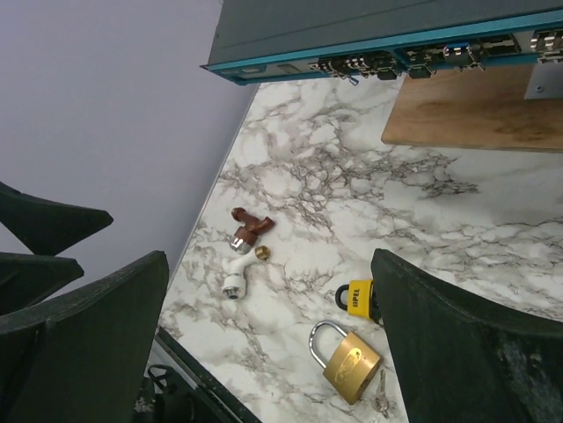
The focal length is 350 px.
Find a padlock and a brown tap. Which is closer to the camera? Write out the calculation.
Padlock: pixel (350, 369), depth ~ 40.6 cm
Brown tap: pixel (244, 238), depth ~ 60.6 cm
Comparison: 40.6 < 60.6
Closer: padlock
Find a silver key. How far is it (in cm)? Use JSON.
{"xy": [382, 403], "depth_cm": 38.6}
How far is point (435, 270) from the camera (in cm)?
40.2
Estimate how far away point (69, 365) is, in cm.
8.1
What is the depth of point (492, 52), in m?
0.18
